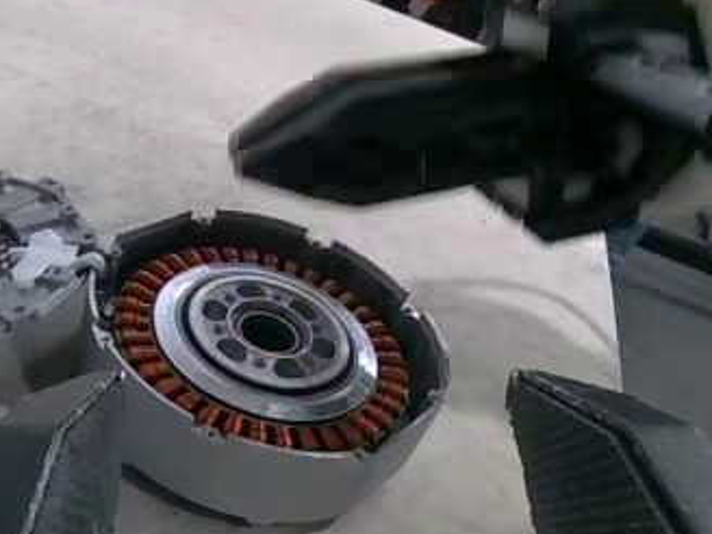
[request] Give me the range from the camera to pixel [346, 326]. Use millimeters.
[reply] Approximately 224mm.
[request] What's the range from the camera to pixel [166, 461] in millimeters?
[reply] Approximately 179mm.
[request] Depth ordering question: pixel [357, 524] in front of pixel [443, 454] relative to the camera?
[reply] Yep.
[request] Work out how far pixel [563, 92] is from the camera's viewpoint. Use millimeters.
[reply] Approximately 198mm.
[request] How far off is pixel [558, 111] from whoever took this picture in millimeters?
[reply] Approximately 198mm.
